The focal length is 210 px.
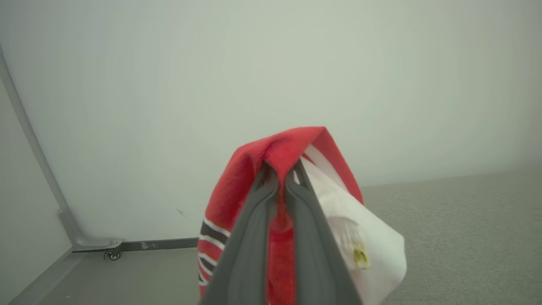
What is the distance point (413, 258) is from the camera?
30.8 centimetres

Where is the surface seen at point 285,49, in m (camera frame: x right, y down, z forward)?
(0.037, -0.351, 0.640)

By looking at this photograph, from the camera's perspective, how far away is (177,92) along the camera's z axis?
0.709 m

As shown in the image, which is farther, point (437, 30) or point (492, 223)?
point (437, 30)

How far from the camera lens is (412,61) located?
0.627 m

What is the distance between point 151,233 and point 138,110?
53.0 cm

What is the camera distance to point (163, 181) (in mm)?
826

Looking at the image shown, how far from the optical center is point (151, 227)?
35.65 inches

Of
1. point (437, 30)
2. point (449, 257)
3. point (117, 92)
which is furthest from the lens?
point (117, 92)

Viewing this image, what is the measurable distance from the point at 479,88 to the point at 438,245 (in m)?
0.625

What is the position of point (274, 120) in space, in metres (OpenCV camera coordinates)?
(0.004, -0.154, 0.722)

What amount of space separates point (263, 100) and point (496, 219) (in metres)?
0.626

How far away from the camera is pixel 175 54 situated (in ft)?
2.187

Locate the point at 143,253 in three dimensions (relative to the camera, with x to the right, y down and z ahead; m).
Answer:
(-0.582, 0.394, 0.926)

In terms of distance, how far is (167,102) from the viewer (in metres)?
0.722

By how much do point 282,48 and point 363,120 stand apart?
1.134ft

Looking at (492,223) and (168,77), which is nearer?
(492,223)

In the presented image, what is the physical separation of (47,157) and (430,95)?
1436 millimetres

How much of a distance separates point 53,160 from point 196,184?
599 millimetres

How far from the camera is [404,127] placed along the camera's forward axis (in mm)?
702

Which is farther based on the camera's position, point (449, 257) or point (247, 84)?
point (247, 84)

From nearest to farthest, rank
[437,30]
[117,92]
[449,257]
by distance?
[449,257] → [437,30] → [117,92]

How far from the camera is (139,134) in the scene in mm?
765
